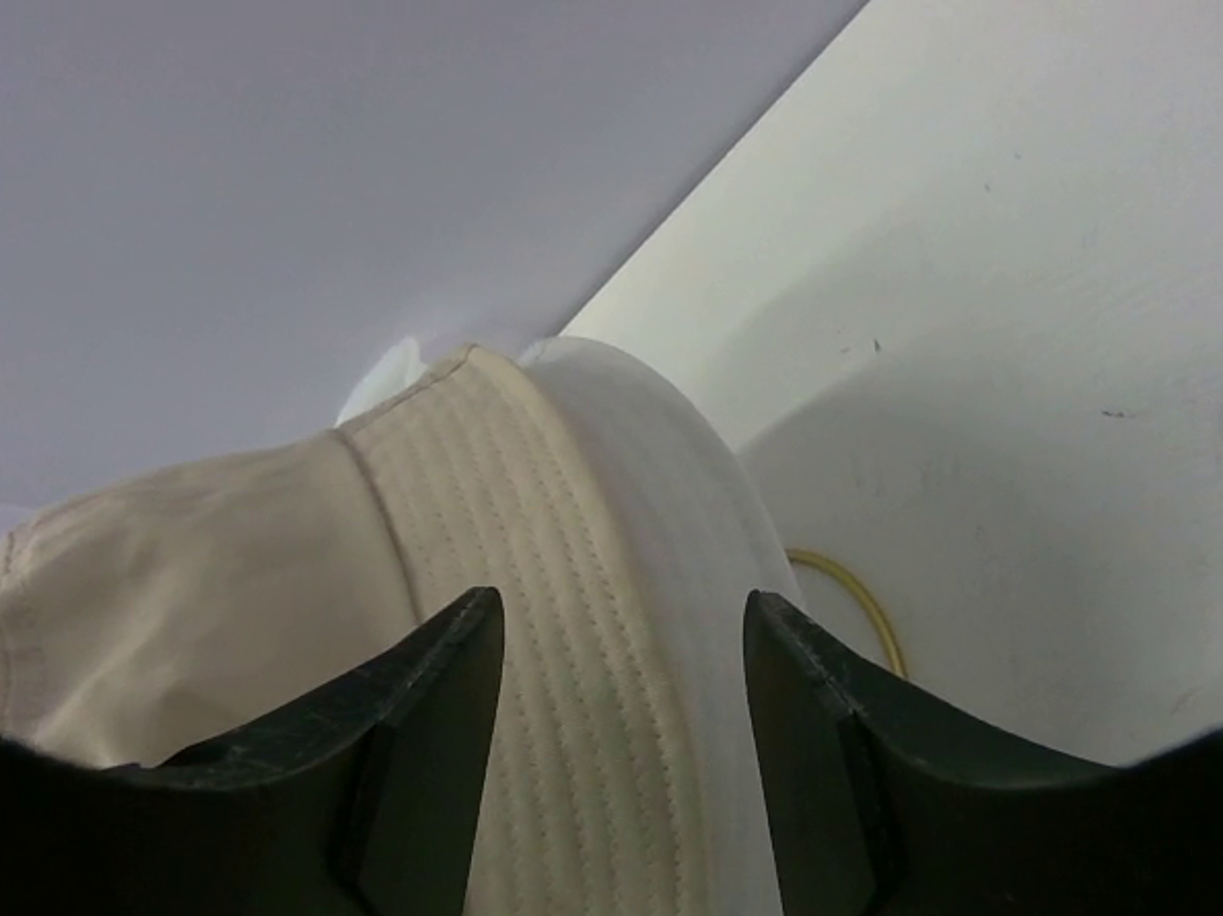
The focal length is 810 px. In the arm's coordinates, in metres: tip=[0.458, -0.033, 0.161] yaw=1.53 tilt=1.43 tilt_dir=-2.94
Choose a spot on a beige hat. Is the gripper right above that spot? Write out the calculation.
Beige hat: at (167, 606)
Spot straight below the gripper: (1087, 681)
Offset right in the image ≈ -0.082 m
Offset up in the image ≈ 0.007 m
Image right, in the arm's axes = (cos(yaw), sin(yaw)) = (cos(1.53), sin(1.53)) = (0.041, 0.999)
Image up, in the arm's axes = (-sin(yaw), cos(yaw)) = (-0.999, 0.041)
Move = offset right × image right + offset up × image up = -0.082 × (0.041, 0.999) + 0.007 × (-0.999, 0.041) = (-0.010, -0.082) m
New position = tip + move = (0.458, -0.033) + (-0.010, -0.082) = (0.448, -0.115) m
Length of the move = √((-0.010)² + (-0.082)²) = 0.083 m
Lined up (within 0.02 m)? 0.083 ≥ 0.02, so no
